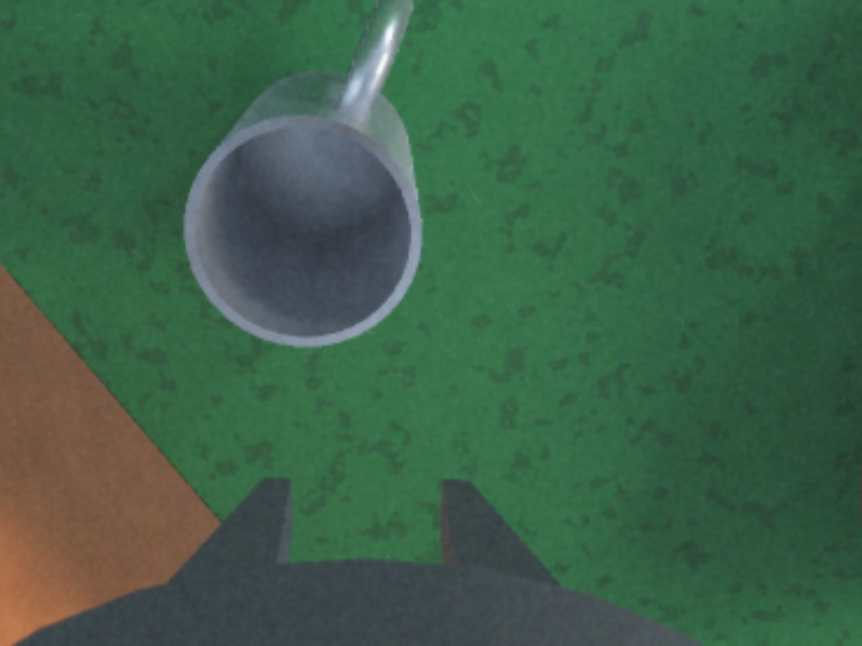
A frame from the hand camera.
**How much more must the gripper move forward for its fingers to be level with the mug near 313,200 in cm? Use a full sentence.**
Along where the gripper points, the separation between its tips and the mug near 313,200 is 23.6 centimetres.

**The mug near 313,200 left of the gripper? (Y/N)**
Y

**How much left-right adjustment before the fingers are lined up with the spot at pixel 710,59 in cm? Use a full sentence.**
Taken left-right from the claw, the spot at pixel 710,59 is located 12.1 centimetres to the right.

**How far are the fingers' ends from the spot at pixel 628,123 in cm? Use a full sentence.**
The gap from the gripper tips to the spot at pixel 628,123 is around 25.8 centimetres.

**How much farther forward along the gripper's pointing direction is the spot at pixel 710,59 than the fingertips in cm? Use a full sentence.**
The forward offset of the spot at pixel 710,59 from the gripper's fingertips along the gripper's axis is 23.9 centimetres.

